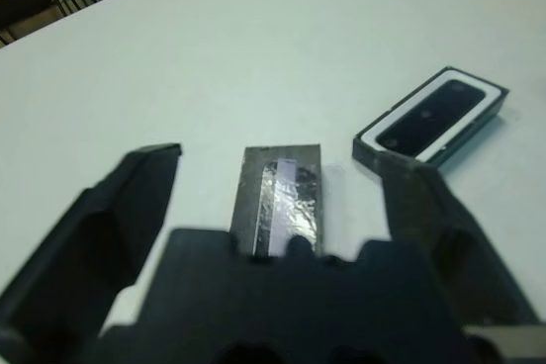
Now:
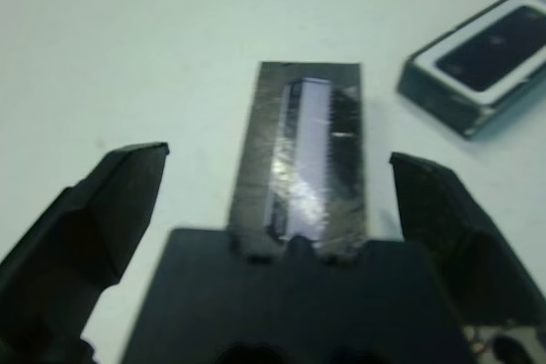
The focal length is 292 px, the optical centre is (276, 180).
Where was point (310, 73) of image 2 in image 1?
[281, 154]
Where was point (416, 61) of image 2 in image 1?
[361, 139]
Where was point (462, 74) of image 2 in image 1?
[397, 146]
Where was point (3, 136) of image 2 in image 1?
[49, 220]
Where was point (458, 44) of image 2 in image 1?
[395, 120]
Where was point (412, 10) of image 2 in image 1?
[366, 88]
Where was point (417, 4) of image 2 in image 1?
[370, 82]
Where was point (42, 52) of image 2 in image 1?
[75, 147]
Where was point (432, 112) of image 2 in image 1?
[381, 175]
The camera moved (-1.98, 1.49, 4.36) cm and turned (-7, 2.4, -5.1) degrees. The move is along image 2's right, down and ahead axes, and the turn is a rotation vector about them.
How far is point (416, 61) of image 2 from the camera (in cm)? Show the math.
Match in image 1: (361, 139)
Lens distortion: small
With the camera's turn undone = (361, 139) rotated by (7, -2.4, 5.1) degrees = (355, 110)
Shift in x = 355 - 416 = -61 px
Pixels from centre = 355 - 276 = 79 px
Depth = (focal length · move right - pixels from centre · move ahead) / shift = (292 · (-1.98) - 79 · 4.36) / (-61) = (-578.16 - 344.44) / (-61) = -922.6 / (-61) = 15.1 cm
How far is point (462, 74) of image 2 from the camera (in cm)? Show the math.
Match in image 1: (397, 146)
Lens distortion: small
With the camera's turn undone = (397, 146) rotated by (7, -2.4, 5.1) degrees = (389, 121)
Shift in x = 389 - 462 = -73 px
Pixels from centre = 389 - 276 = 113 px
Depth = (focal length · move right - pixels from centre · move ahead) / shift = (292 · (-1.98) - 113 · 4.36) / (-73) = (-578.16 - 492.68) / (-73) = -1070.84 / (-73) = 14.7 cm
